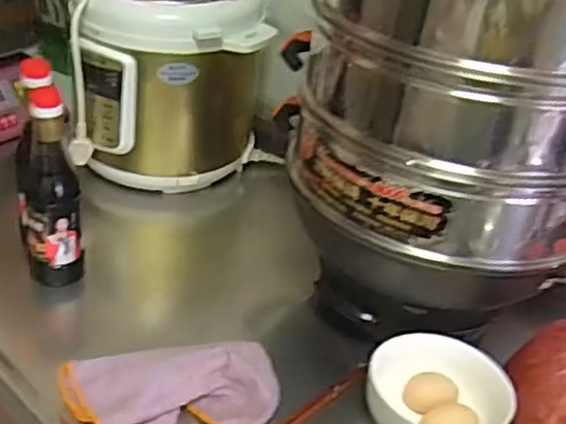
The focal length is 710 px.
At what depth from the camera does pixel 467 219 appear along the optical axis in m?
0.715

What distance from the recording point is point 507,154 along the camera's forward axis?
2.213ft

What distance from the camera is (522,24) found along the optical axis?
624 millimetres

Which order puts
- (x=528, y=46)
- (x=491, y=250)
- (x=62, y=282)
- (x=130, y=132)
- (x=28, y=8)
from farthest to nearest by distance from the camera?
(x=28, y=8), (x=130, y=132), (x=62, y=282), (x=491, y=250), (x=528, y=46)

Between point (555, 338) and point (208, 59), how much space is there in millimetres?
528

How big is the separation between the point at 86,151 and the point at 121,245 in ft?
0.572

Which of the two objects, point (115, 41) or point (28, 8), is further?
point (28, 8)

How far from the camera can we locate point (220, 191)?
105.8cm

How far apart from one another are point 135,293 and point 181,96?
1.043 feet

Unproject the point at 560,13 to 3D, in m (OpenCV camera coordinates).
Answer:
(0.213, -0.155, 0.618)

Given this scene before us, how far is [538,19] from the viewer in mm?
619

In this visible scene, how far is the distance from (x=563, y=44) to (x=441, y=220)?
168 millimetres

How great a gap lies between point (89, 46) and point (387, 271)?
46.4 centimetres

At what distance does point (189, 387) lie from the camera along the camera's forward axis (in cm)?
67.7

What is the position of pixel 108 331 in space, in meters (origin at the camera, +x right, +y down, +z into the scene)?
(-0.275, 0.188, 1.082)

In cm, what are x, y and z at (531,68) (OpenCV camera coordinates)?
(19.8, -11.7, 63.7)

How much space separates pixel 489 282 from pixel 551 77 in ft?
0.643

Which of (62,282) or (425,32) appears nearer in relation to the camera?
(425,32)

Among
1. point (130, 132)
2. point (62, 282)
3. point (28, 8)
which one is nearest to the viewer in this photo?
point (62, 282)

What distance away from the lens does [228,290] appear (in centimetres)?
118.4

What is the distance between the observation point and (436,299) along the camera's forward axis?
0.714 meters

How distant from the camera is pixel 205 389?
2.233ft

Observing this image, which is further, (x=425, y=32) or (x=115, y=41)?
(x=115, y=41)
